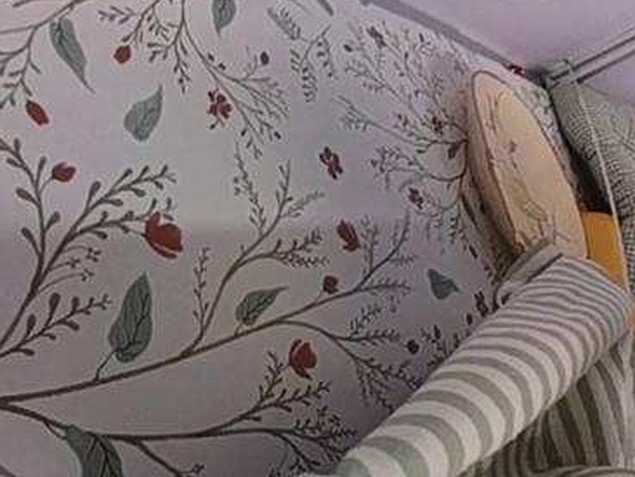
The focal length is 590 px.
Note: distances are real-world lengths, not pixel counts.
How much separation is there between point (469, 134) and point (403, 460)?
35.4 cm

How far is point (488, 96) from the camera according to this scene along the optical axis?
47.5 centimetres

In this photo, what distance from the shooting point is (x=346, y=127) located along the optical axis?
320 mm

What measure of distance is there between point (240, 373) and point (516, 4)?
523 millimetres

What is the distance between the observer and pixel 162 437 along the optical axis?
0.573ft

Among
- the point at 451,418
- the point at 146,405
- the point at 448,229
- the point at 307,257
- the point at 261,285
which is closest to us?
the point at 451,418

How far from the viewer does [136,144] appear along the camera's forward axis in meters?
0.210

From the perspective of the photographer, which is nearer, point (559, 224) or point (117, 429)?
point (117, 429)

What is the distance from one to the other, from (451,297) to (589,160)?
424mm

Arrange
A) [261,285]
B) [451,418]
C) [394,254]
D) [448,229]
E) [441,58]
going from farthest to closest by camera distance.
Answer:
[441,58]
[448,229]
[394,254]
[261,285]
[451,418]

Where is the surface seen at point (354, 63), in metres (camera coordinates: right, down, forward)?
(0.023, -0.109, 0.357)

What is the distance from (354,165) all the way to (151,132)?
0.126m

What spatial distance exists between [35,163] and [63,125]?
0.064 feet

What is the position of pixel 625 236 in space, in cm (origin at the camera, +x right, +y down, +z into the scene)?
(32.3, -0.4, 56.5)

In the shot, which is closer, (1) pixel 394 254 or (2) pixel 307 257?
(2) pixel 307 257

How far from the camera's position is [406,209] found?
0.336 meters

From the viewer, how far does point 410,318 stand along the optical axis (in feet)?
0.983

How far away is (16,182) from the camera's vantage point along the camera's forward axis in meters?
0.168

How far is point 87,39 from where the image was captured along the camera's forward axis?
209mm

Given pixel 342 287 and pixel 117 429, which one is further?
pixel 342 287

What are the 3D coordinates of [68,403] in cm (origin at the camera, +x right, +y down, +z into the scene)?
(-7.2, 4.7, 15.6)

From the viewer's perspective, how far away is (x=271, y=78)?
287 mm

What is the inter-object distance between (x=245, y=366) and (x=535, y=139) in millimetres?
407
